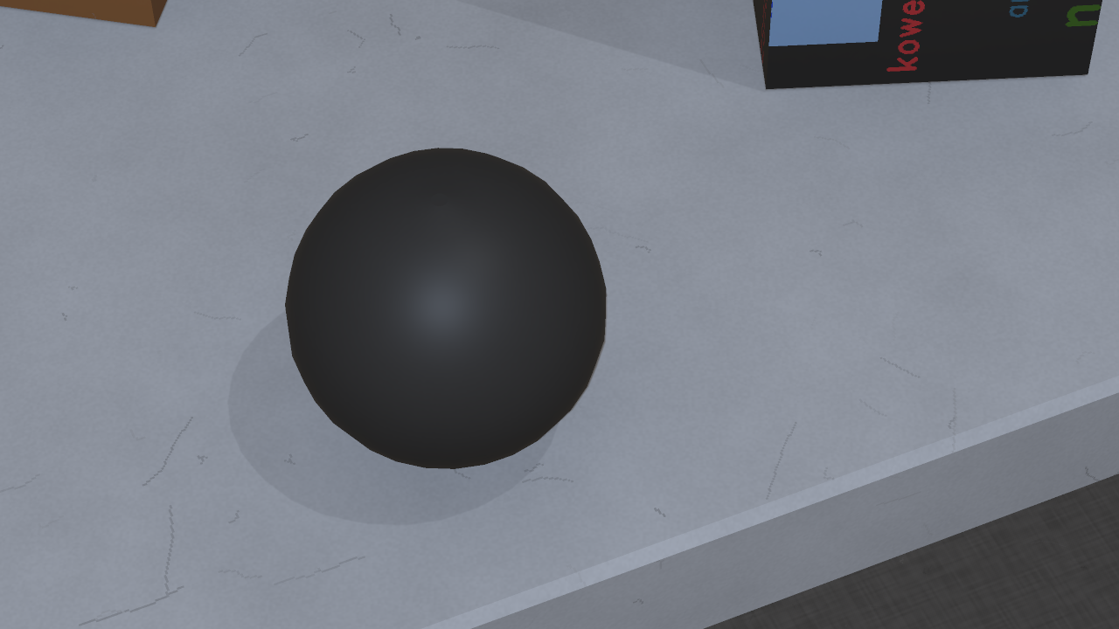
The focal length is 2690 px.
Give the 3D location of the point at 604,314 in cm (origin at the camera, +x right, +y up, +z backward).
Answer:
(0.7, 0.0, -43.9)

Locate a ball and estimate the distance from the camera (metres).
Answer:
(446, 308), 0.418 metres

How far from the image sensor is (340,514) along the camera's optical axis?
0.450 meters

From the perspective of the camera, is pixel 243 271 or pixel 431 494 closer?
pixel 431 494

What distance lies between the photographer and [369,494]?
0.453 meters

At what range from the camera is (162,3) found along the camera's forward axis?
0.527m

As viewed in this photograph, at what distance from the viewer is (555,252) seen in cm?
42.7

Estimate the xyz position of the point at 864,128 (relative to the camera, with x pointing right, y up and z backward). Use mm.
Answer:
(57, 35, -507)

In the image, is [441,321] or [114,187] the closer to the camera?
[441,321]

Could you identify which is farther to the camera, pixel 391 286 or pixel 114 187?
pixel 114 187

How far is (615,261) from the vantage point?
486mm

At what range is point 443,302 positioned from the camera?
1.371ft

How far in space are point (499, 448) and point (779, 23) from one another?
11.2cm

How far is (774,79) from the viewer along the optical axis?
1.675ft

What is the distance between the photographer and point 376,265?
0.421 meters

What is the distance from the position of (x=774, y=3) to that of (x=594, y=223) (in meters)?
0.053

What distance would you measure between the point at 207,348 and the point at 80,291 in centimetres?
2.7

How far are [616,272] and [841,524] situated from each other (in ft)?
0.204
